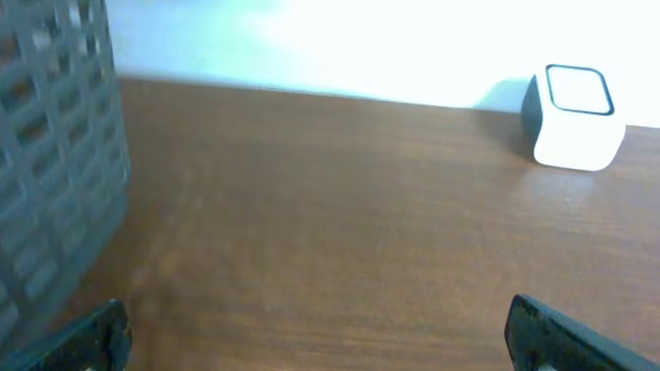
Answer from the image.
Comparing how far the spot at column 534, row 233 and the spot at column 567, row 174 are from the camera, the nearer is the spot at column 534, row 233.
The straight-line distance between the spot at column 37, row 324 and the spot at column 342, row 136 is 36.2 centimeters.
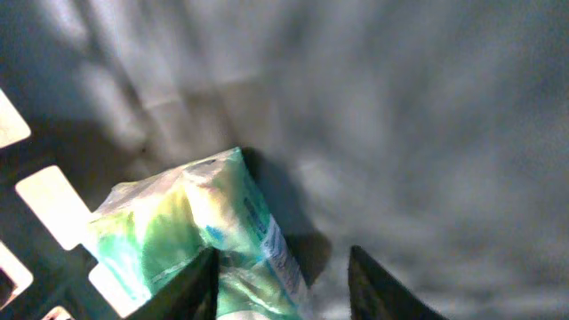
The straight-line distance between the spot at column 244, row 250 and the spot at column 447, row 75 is 8.5 centimeters.
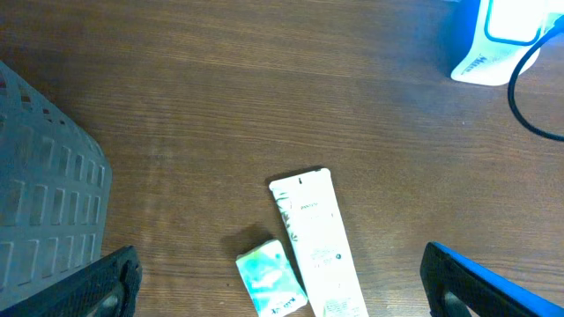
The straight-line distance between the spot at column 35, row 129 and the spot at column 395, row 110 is 38.3 centimeters.
